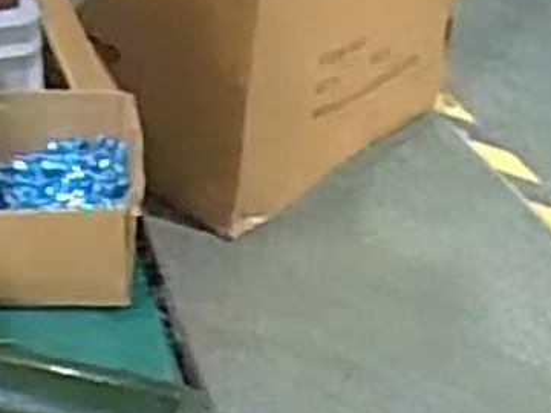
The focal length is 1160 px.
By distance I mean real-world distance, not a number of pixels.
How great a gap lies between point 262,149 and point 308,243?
0.156 meters

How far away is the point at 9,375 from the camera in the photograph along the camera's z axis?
0.431m

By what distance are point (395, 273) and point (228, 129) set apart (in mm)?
278

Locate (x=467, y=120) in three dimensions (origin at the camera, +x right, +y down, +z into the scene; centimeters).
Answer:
(26.3, -12.1, 166.0)

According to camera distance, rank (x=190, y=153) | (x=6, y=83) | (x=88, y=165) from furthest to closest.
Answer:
(x=190, y=153), (x=6, y=83), (x=88, y=165)

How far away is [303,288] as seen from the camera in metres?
1.456

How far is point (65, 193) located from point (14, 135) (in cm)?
4.3

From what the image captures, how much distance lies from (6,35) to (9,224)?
0.431 metres

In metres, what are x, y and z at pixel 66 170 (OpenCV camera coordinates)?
(-0.098, -0.017, 0.539)

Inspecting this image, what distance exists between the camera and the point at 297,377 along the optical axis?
1.366m

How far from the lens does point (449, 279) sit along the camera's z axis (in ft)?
4.903

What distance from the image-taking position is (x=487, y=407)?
53.40 inches

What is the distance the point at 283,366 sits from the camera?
1375mm

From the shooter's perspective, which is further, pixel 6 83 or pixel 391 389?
pixel 391 389

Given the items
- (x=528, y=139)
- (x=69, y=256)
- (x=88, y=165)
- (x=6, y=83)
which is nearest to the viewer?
(x=69, y=256)

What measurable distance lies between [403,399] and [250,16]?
47.0 centimetres

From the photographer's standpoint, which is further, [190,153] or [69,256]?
[190,153]

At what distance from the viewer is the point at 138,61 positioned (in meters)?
1.337

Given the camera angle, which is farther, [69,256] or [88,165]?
[88,165]

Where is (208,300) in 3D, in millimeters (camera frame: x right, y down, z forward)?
(-81, 114, 1411)

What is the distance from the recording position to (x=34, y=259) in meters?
0.481

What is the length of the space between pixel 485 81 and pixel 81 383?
4.514 ft

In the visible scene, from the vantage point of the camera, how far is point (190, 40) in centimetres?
132.4
